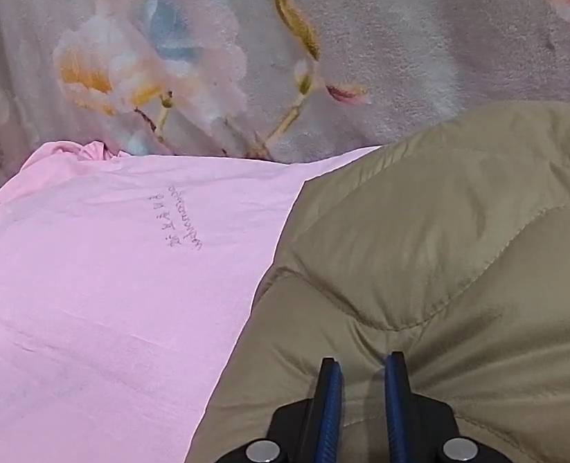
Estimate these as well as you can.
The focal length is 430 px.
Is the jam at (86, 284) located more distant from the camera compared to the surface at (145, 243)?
no jam visible

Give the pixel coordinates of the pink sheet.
(86, 307)

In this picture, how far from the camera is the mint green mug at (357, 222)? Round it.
not visible

